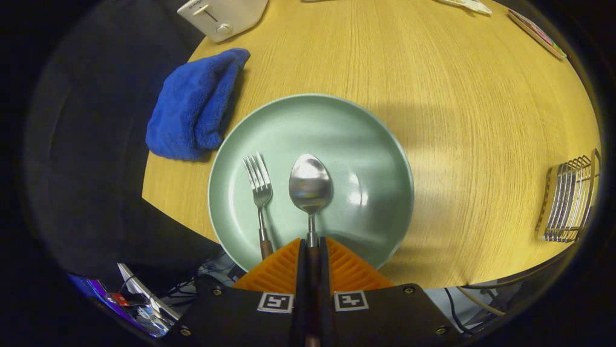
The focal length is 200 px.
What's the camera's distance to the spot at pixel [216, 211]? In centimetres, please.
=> 18.6 centimetres
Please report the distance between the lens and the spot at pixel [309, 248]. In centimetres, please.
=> 12.8 centimetres
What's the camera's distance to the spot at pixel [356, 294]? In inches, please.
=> 2.8 inches
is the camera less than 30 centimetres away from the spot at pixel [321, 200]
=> yes
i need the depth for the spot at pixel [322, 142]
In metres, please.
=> 0.171 metres
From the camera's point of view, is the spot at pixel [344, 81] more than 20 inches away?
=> no
